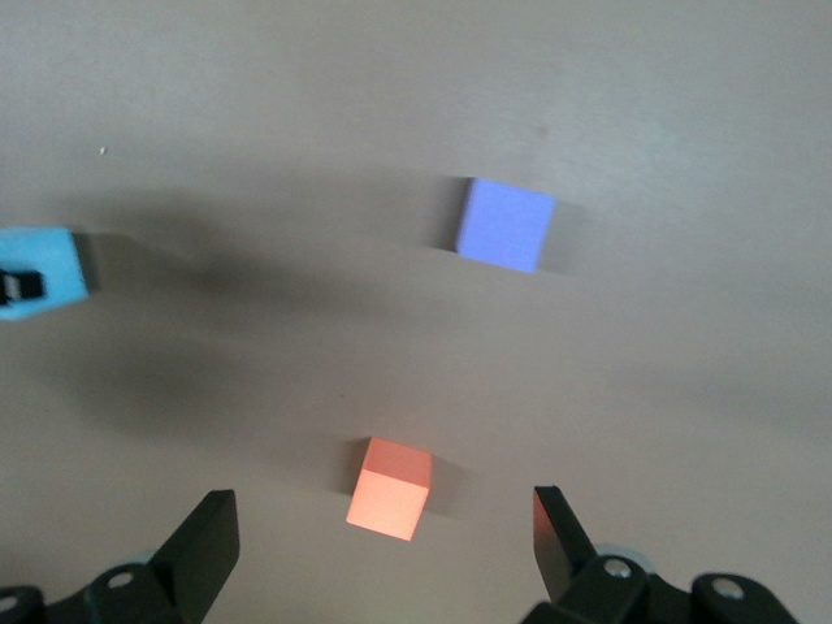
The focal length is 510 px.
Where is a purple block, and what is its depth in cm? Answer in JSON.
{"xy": [505, 222], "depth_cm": 37.9}
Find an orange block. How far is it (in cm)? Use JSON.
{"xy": [390, 485], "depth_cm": 44.8}
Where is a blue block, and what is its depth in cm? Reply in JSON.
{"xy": [44, 267], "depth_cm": 40.6}
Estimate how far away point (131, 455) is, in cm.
52.2
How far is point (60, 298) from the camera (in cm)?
42.3
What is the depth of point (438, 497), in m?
0.52
